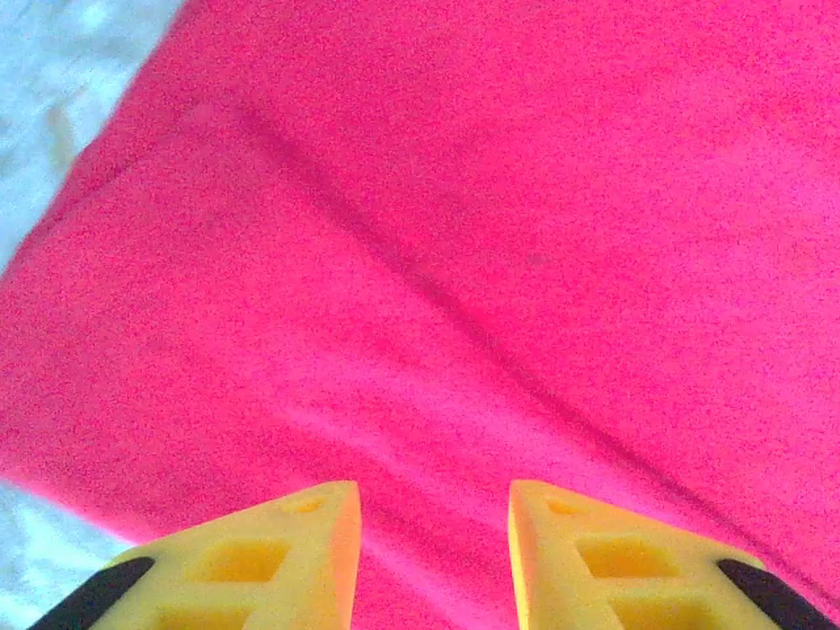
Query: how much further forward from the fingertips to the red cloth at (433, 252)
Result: 89 millimetres.
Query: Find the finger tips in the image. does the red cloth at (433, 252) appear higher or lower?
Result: Higher.
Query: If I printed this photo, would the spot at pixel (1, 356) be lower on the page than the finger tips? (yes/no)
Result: No.
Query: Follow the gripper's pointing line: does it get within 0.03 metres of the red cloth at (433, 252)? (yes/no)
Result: Yes.
